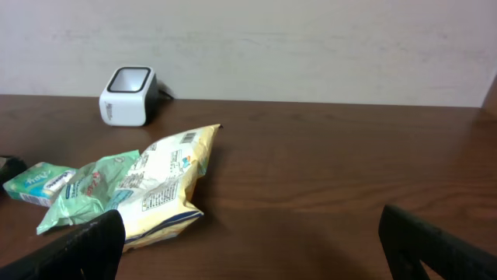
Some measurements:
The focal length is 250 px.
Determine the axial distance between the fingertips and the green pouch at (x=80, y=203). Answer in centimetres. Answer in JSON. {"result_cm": 14.7}
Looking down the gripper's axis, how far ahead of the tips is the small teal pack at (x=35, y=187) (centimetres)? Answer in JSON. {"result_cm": 18.0}
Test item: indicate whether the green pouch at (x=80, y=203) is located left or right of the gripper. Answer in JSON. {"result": "left"}
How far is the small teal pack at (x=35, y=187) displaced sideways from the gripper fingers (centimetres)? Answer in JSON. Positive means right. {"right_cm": -26.0}
